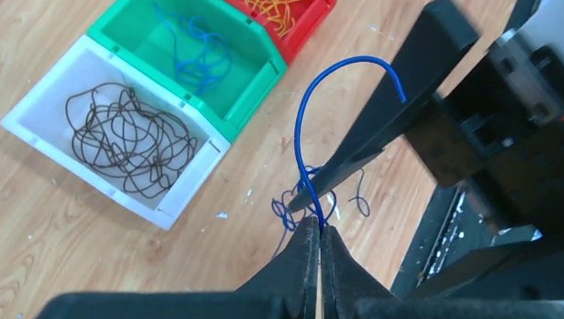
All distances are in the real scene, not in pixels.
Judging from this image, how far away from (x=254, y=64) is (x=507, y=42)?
40.4 centimetres

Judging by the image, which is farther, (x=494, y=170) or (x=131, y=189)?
(x=131, y=189)

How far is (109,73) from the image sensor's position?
0.456 meters

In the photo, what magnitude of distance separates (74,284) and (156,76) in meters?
0.244

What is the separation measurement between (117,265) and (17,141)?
0.183m

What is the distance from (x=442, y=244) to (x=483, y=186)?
33.3cm

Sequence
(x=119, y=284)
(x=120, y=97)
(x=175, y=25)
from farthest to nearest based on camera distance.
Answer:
(x=175, y=25) > (x=120, y=97) > (x=119, y=284)

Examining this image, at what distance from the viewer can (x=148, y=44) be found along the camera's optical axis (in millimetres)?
515

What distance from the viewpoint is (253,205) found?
1.584 feet

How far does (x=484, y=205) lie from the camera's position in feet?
0.638

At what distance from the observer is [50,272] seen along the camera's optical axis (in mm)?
446

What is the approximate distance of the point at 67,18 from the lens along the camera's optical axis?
518mm

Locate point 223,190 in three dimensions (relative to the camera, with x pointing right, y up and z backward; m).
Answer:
(-0.069, -0.038, -0.484)

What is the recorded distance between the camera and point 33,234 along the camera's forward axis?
45.4cm

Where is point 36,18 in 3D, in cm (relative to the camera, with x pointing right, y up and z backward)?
(-29.6, 17.0, -51.4)

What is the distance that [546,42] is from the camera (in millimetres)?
128

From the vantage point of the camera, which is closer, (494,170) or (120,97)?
(494,170)

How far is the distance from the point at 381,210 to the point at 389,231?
28 millimetres

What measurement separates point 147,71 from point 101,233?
0.621ft

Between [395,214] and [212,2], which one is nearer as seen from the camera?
[212,2]

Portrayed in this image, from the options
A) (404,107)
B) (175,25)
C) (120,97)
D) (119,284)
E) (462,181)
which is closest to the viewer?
(404,107)

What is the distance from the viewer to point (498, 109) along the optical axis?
163mm

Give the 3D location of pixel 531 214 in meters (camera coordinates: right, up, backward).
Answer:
(0.105, -0.023, -0.154)
